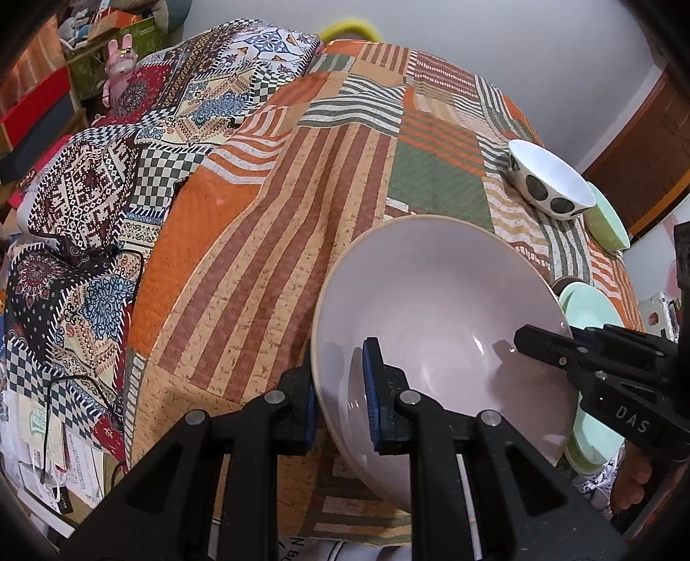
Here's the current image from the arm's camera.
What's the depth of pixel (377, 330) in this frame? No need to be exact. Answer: 13cm from the camera.
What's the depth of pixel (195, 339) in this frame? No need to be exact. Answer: 14cm from the camera.
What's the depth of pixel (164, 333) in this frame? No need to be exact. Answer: 13cm from the camera.
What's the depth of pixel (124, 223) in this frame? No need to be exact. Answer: 29cm from the camera.
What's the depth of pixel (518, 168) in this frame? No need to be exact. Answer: 25cm from the camera.
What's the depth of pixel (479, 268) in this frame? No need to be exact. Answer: 15cm from the camera.
